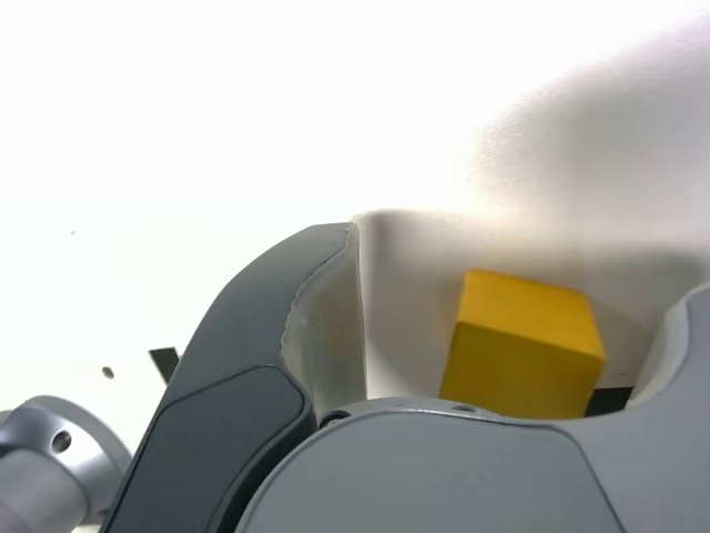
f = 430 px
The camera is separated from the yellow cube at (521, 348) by 4.7 inches.
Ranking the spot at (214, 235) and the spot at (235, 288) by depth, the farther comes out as the spot at (214, 235).
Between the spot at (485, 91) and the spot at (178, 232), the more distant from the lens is the spot at (178, 232).
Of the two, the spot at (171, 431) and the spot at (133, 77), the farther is the spot at (133, 77).
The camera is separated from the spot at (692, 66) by 4.5 inches.
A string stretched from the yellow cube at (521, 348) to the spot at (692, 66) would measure 3.5 inches.
